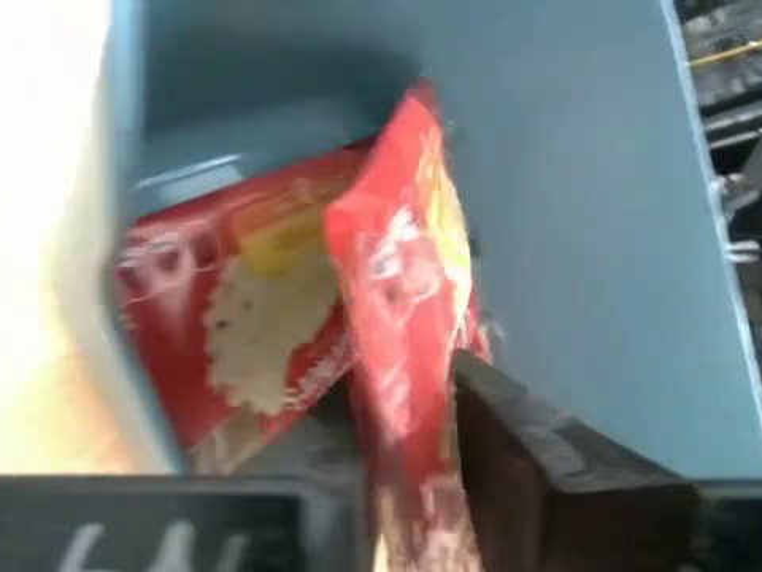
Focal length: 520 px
Is the packet at (232, 312) to the gripper's left or to its right? Reply in plain English. Left, as far as I can tell.
Could you tell me the side and height adjustment to line the gripper up with the red popcorn bag at (394, 220)? Measure in m. Reply in plain English. Move 0.006 meters left and 0.037 meters up.
How far forward along the tool axis does the packet at (232, 312) sit relative to the gripper's fingertips? Measure in m. Reply in plain English. About 0.027 meters.
In the wrist camera's image, what's the vertical gap between the packet at (232, 312) and the gripper's pointing direction? Measure in m. Reply in plain English. You need 0.004 meters up.
